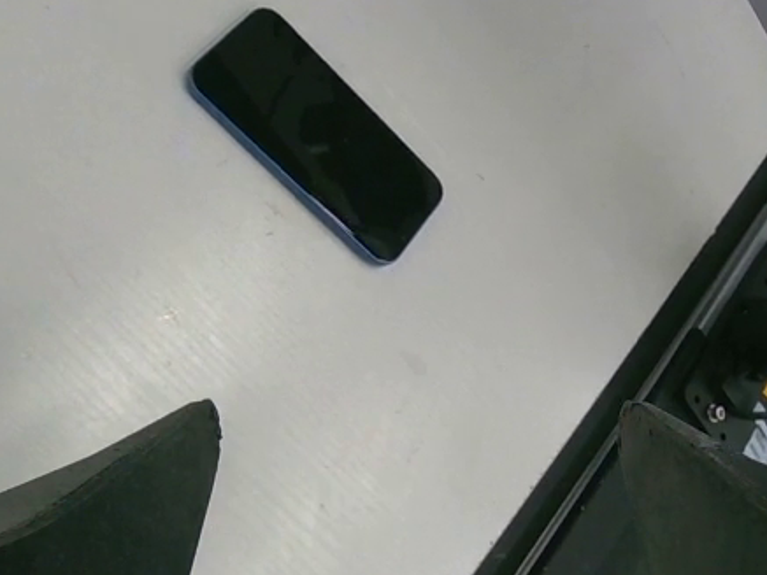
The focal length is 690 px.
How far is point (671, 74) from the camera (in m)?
0.556
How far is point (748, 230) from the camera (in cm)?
59.6
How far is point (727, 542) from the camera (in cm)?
9.6
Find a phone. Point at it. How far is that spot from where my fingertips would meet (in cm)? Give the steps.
Where the fingertips would meet: pixel (417, 418), depth ≈ 14.9 cm
Phone: pixel (267, 86), depth ≈ 36.6 cm
Ahead = object depth − fingertip depth = 36.6 − 14.9 = 21.7 cm
Right of the fingertips ≈ -8.3 cm
Down from the fingertips ≈ -15.2 cm
Total distance = √(ahead² + right² + down²) = √(21.7² + (-8.3)² + (-15.2)²) = 27.8 cm
